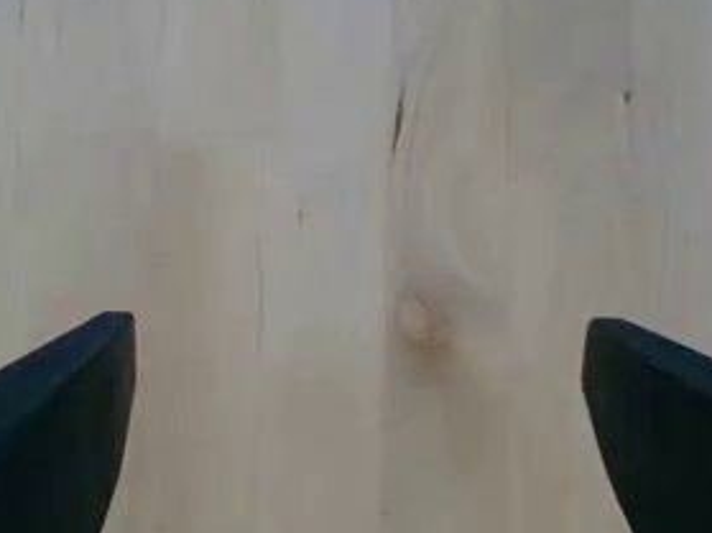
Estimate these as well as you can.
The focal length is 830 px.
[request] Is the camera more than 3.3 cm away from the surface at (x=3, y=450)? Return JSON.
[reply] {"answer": true}
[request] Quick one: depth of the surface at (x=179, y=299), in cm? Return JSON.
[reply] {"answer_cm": 32.3}
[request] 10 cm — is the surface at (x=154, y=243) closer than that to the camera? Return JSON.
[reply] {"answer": false}
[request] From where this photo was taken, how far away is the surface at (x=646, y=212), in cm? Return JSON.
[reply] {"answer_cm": 32.1}
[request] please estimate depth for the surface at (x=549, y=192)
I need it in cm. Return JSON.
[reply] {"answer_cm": 32.3}
